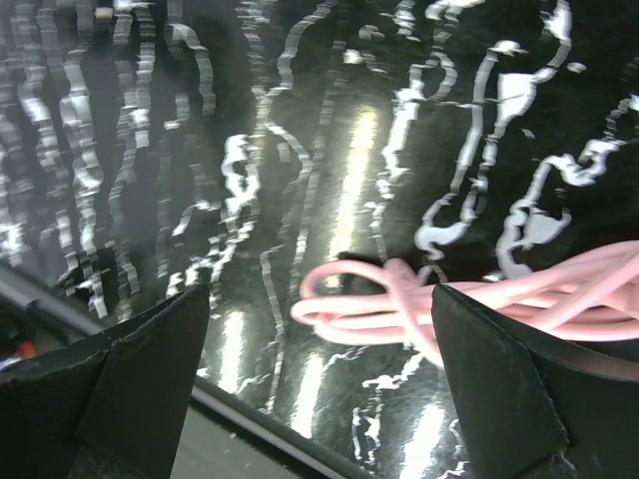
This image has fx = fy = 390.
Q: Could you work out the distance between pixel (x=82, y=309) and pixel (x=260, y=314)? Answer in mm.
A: Looks like 226 millimetres.
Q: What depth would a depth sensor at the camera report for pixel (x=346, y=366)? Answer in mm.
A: Somewhere near 255 millimetres.
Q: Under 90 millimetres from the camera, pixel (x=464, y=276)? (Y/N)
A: N.
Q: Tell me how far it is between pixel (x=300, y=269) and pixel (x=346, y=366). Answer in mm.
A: 70 millimetres or so.
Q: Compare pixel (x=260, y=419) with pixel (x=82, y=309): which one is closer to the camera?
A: Pixel (x=260, y=419) is the nearer one.
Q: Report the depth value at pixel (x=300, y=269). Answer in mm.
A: Depth: 250 millimetres.
